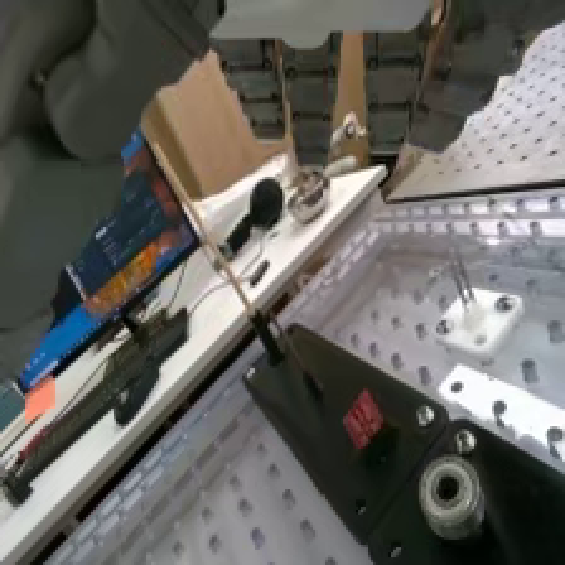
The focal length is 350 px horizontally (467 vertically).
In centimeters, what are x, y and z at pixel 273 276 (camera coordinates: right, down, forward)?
(-2.6, -0.8, 72.6)

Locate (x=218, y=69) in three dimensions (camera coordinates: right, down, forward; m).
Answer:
(-0.495, -1.160, 2.500)

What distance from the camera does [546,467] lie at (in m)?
0.14

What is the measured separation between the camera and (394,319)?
10.76 inches

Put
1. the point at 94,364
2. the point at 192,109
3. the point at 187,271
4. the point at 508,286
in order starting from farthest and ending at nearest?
the point at 192,109, the point at 187,271, the point at 94,364, the point at 508,286

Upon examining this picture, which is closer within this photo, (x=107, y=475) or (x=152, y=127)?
(x=107, y=475)

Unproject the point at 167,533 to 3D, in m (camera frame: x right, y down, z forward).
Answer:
(-0.090, 0.145, 0.261)

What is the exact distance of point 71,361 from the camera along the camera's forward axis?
0.92 meters

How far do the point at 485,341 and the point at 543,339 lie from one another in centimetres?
2.7

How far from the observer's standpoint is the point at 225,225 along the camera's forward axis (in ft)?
3.61

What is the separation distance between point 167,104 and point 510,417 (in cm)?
259.5

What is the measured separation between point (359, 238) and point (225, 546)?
296mm

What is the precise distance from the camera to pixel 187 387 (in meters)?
0.65

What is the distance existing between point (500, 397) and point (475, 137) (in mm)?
337

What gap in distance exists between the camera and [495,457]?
151 millimetres

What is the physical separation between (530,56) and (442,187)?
294 mm

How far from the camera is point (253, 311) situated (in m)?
0.31

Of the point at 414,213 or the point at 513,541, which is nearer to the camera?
the point at 513,541

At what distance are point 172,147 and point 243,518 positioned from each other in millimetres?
2673

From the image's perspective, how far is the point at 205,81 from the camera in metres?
2.47

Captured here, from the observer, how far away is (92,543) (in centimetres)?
31.1

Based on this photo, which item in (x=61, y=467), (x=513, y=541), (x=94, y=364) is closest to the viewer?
(x=513, y=541)

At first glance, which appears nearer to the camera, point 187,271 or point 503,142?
point 503,142
